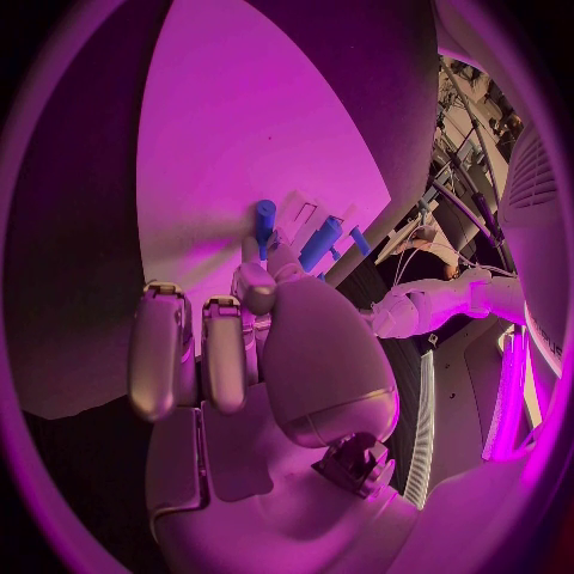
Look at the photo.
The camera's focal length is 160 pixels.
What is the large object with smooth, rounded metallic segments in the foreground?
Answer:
It is a robotic hand with jointed fingers.
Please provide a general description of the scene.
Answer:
A robotic hand reaches over a pale work surface that holds several blue cylindrical items and a light-coloured object. The view is circular and tinted by strong magenta light. Part of a white robot body and a cluttered background with cables are visible on the right.
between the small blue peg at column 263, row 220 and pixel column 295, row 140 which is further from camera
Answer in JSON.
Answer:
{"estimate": "small blue peg at column 263, row 220"}
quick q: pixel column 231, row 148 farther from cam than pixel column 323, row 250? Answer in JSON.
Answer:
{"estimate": false}
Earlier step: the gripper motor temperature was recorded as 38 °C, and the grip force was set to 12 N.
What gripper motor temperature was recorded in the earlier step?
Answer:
38 °C
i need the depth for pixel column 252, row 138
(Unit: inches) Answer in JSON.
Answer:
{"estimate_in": 2.9}
